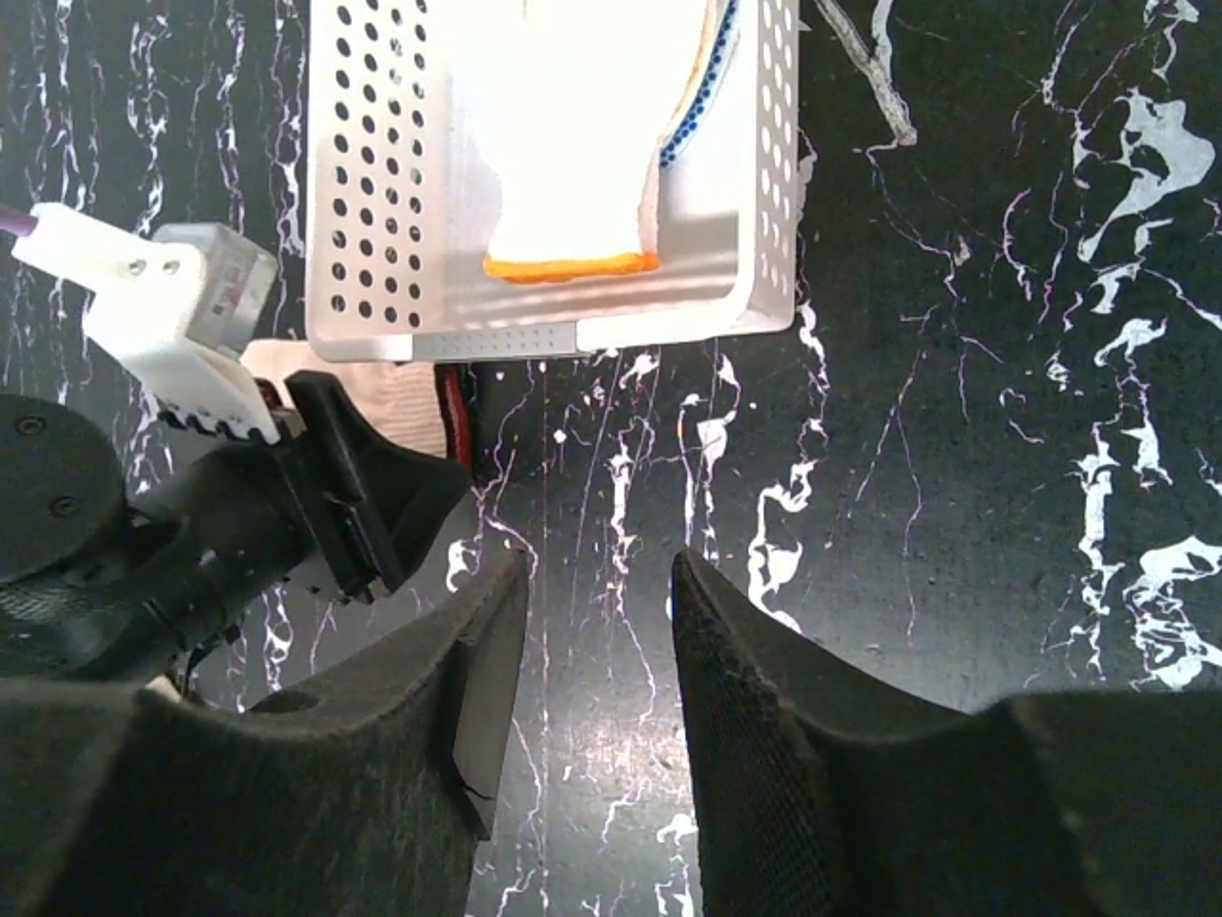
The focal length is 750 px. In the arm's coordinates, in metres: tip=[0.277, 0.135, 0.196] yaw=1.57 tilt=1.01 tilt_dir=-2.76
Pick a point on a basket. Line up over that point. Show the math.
Basket: at (405, 199)
Spot straight below the gripper: (831, 531)
Error right in the picture: about -0.202 m
Error up in the picture: about 0.164 m
Picture right, in the arm's axes = (cos(yaw), sin(yaw)) = (cos(1.57), sin(1.57)) = (0.001, 1.000)
Picture up, in the arm's axes = (-sin(yaw), cos(yaw)) = (-1.000, 0.001)
Move = error right * picture right + error up * picture up = -0.202 * (0.001, 1.000) + 0.164 * (-1.000, 0.001) = (-0.164, -0.202) m
Target = tip + move = (0.277, 0.135) + (-0.164, -0.202) = (0.113, -0.067) m
Length of the move = sqrt((-0.164)^2 + (-0.202)^2) = 0.260 m
Lined up before the move (within 0.02 m)? 0.260 >= 0.02, so no
